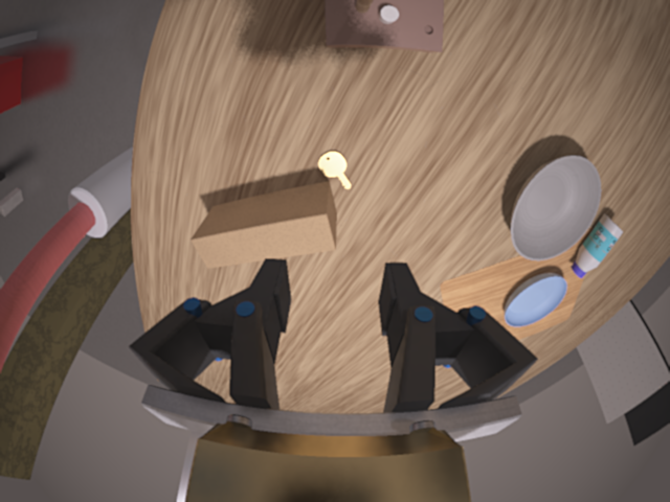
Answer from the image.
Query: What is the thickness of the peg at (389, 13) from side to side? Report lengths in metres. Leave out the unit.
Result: 0.013
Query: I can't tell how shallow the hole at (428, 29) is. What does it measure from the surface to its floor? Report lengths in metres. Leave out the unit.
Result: 0.005
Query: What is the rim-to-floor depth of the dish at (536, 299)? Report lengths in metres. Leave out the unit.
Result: 0.021
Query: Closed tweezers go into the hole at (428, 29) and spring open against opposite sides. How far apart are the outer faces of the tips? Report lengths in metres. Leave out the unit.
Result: 0.008
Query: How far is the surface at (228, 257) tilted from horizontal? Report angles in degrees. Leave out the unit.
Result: 0
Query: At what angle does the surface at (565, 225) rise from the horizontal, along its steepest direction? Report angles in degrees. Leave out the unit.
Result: 44
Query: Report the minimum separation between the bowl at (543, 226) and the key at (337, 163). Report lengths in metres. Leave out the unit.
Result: 0.185
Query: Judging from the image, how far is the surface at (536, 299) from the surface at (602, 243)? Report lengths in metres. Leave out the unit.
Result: 0.169
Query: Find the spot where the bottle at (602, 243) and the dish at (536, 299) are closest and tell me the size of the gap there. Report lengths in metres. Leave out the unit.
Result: 0.021
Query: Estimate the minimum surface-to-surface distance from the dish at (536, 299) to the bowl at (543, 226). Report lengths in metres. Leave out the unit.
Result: 0.064
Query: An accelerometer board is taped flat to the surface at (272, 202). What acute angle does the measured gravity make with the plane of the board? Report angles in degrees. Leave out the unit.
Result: 0
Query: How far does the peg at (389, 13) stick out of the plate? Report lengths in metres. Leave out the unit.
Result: 0.013
